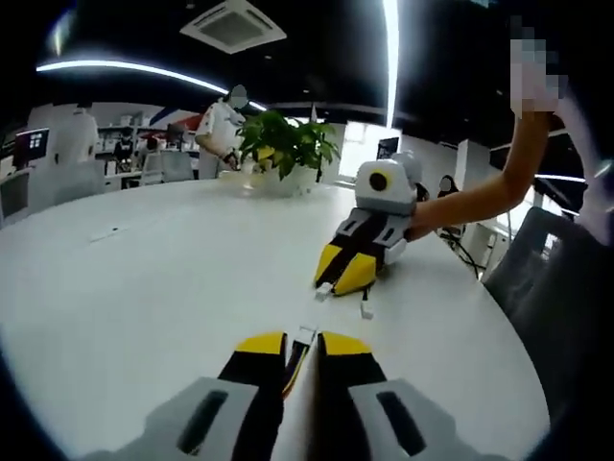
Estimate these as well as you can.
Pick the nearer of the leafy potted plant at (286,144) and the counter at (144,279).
The counter.
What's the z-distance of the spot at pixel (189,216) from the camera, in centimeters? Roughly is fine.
35 cm.
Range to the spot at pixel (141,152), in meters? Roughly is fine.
2.77 m.
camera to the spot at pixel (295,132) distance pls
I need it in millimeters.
595 mm.
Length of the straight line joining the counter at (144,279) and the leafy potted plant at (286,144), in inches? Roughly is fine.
23 in.
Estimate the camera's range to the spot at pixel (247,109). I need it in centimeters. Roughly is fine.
486 cm.
